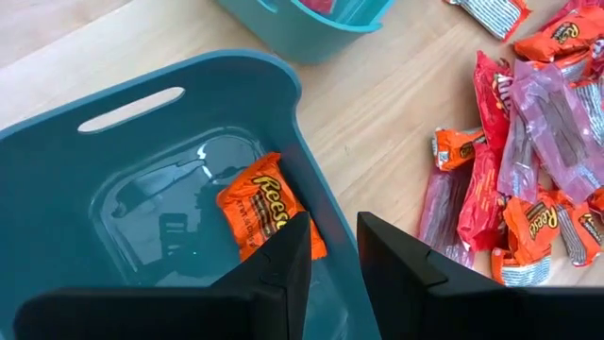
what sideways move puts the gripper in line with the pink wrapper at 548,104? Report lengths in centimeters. 19.1 centimeters right
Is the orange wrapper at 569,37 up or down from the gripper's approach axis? up
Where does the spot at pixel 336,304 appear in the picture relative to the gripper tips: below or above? below
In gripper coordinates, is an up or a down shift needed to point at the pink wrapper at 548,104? up
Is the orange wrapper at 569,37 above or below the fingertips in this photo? above
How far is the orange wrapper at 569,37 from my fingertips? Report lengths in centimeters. 30.1 centimeters
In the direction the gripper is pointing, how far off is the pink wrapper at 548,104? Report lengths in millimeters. 159 millimeters
